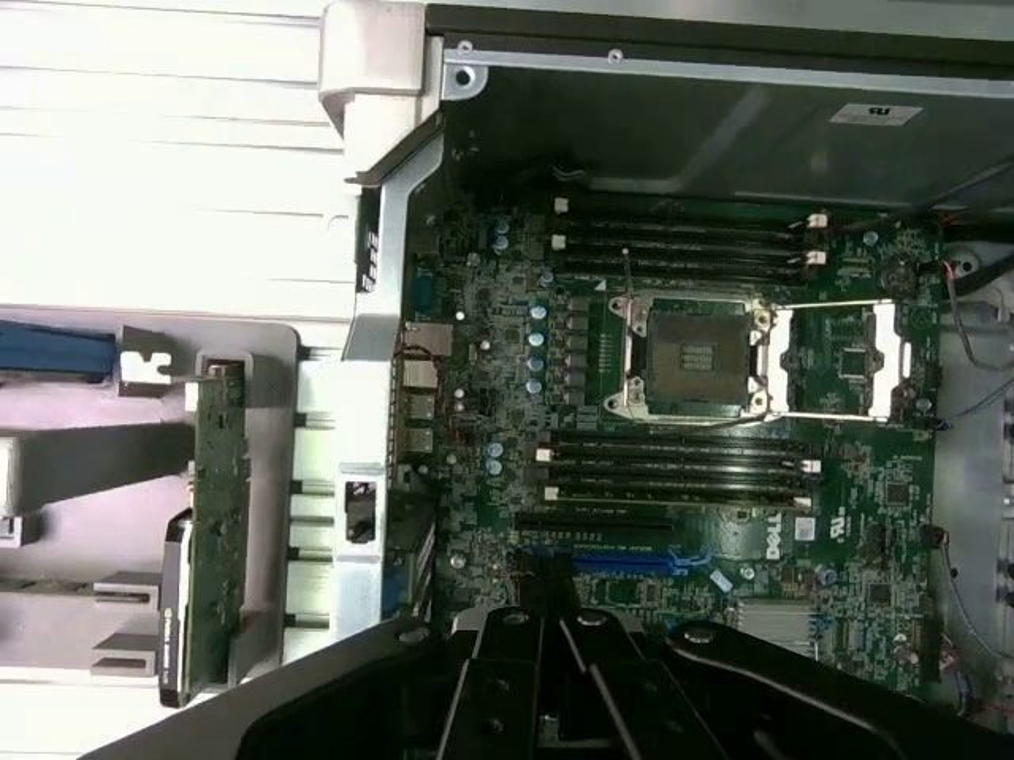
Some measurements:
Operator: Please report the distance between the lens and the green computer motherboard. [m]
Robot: approximately 0.354 m
